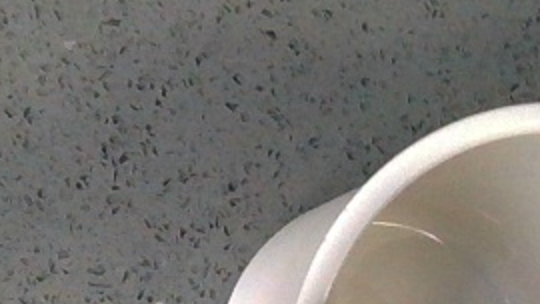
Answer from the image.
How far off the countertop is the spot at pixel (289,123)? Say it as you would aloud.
Zero centimetres
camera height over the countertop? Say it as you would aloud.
Twenty centimetres
